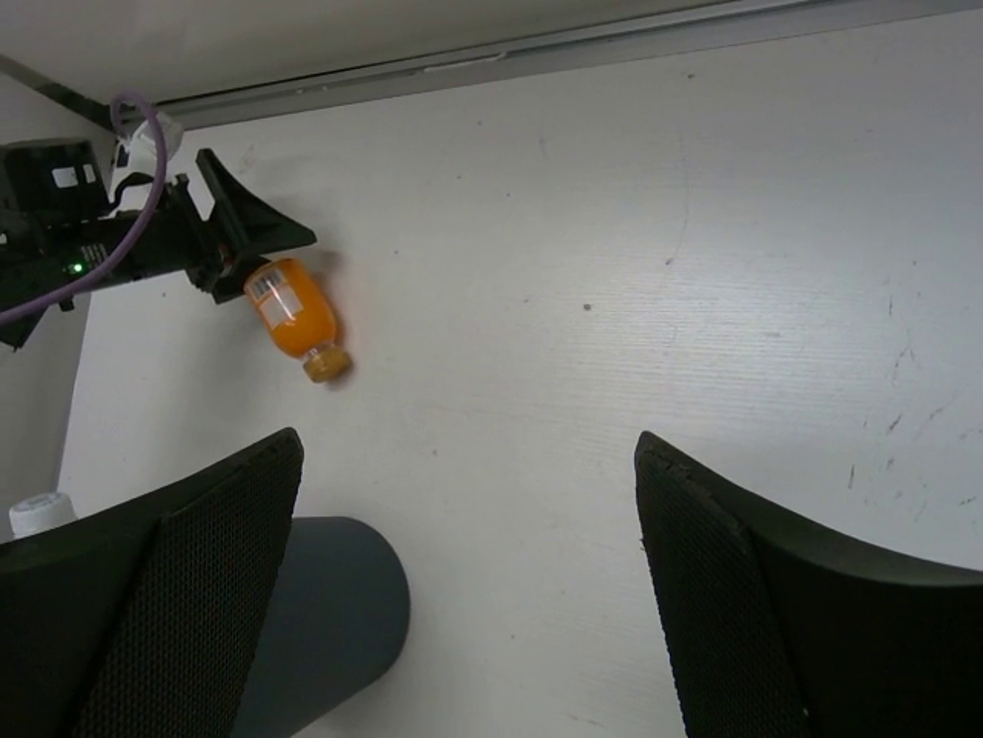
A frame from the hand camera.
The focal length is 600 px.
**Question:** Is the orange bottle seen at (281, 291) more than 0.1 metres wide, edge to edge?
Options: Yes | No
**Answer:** No

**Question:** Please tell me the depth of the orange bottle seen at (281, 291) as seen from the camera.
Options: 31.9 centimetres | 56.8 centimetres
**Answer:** 56.8 centimetres

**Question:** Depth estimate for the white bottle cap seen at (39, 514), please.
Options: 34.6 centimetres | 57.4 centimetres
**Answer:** 34.6 centimetres

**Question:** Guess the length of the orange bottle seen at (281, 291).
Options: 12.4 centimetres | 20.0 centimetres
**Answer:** 12.4 centimetres

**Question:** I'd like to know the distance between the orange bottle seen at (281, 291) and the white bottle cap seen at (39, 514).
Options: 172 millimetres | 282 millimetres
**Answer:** 282 millimetres

